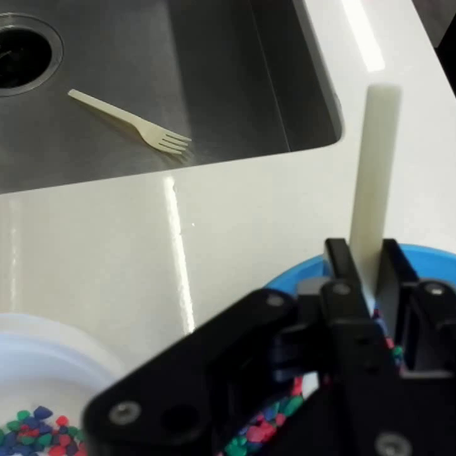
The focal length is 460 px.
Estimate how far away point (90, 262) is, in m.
0.258
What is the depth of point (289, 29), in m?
0.411
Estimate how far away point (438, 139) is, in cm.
31.1
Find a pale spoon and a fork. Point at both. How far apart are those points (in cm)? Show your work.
Pale spoon: pixel (377, 152), depth ≈ 14.9 cm
Fork: pixel (139, 127), depth ≈ 48.3 cm
Difference in the image plane ≈ 19.2 cm
Depth difference = 48.3 - 14.9 = 33.4 cm
Total distance = √(difference in the image plane² + depth difference²) = √(19.2² + 33.4²) = 38.5 cm
